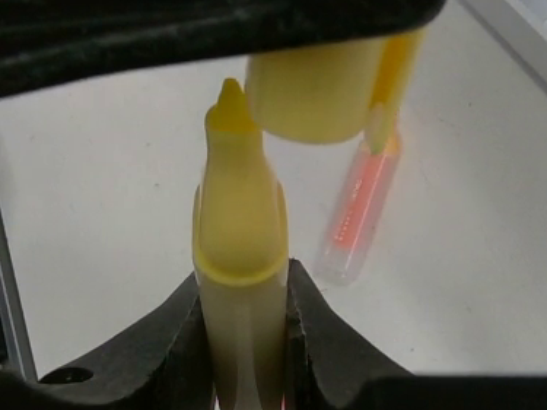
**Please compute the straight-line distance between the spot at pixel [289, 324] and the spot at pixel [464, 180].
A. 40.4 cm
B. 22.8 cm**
B

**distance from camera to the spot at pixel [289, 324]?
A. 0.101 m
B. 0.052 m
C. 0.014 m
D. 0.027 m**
A

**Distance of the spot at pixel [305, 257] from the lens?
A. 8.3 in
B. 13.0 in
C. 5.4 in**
B

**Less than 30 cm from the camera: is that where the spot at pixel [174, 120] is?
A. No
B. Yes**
A

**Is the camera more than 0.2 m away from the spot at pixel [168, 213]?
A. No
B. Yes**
B

